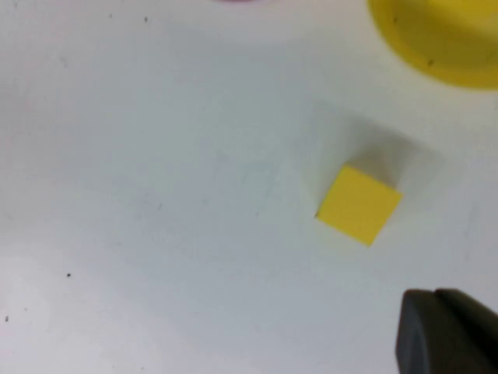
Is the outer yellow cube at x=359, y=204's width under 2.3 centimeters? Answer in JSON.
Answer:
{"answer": false}
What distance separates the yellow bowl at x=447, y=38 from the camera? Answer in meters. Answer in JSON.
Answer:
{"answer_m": 0.266}
